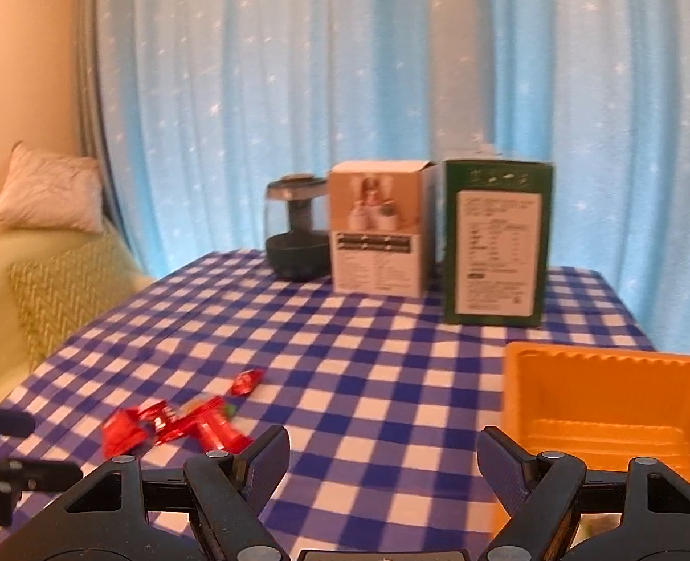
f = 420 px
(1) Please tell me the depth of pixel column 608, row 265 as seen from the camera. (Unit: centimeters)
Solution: 67.8 centimeters
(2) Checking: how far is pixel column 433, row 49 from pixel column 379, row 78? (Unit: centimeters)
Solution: 18.3 centimeters
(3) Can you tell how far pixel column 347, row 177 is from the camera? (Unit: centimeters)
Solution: 57.8 centimeters
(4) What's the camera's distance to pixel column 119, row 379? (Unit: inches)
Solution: 17.6 inches
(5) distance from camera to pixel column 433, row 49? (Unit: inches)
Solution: 25.9 inches
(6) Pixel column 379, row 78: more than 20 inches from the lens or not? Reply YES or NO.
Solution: YES
